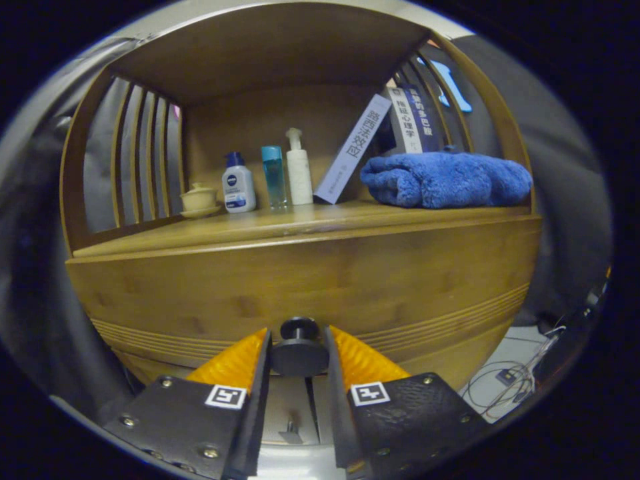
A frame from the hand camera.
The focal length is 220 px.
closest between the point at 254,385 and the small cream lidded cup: The point at 254,385
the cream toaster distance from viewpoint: No cream toaster visible
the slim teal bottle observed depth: 40.1 cm
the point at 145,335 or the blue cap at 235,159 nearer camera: The point at 145,335
